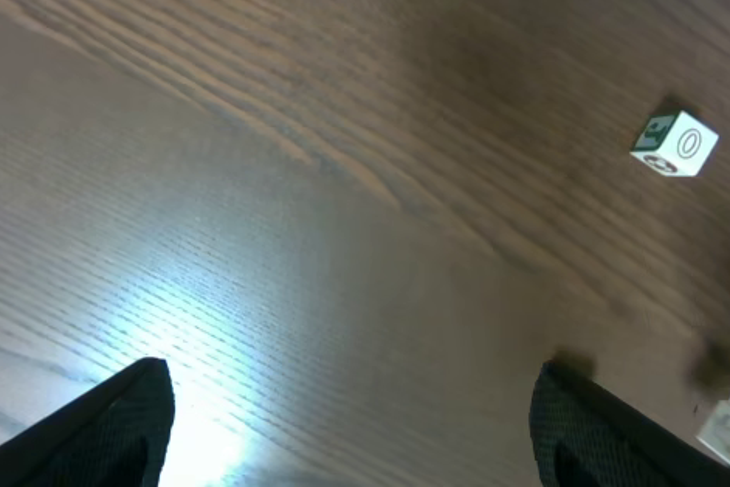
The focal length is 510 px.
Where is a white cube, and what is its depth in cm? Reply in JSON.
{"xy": [676, 143], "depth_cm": 31.0}
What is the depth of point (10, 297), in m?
0.314
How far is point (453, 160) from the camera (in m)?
0.330
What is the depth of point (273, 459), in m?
0.334
